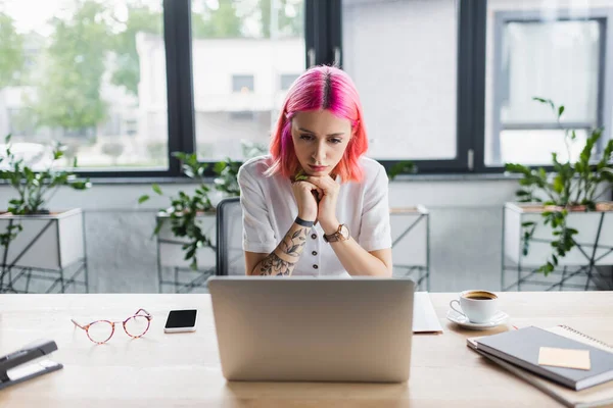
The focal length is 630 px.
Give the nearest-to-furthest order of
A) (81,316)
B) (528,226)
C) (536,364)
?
(536,364) → (81,316) → (528,226)

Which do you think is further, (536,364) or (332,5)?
(332,5)

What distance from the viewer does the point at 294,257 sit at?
154cm

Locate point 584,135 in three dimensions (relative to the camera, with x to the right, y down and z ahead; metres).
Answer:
(1.43, -0.35, 3.23)

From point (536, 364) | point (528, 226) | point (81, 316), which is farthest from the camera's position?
point (528, 226)

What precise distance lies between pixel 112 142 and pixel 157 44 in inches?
22.0

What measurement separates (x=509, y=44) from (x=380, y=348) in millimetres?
2596

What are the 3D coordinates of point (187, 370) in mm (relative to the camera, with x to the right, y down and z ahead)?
(-207, 291, 1098)

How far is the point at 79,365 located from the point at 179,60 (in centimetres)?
234

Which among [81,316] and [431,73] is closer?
[81,316]

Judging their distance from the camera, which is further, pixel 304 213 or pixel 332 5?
pixel 332 5

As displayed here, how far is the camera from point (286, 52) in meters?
3.23

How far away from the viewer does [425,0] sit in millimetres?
3150

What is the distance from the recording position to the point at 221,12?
10.6 feet

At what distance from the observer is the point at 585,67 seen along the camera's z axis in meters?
3.19

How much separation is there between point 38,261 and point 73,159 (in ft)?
2.23

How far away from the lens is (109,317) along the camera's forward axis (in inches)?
54.6

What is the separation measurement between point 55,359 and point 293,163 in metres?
0.80

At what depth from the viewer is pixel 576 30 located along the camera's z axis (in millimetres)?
3152

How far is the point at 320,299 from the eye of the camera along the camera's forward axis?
37.6 inches

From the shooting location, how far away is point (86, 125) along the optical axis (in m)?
3.29

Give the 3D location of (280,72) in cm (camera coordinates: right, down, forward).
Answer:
(-13, -68, 325)

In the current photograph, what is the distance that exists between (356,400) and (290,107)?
83 cm
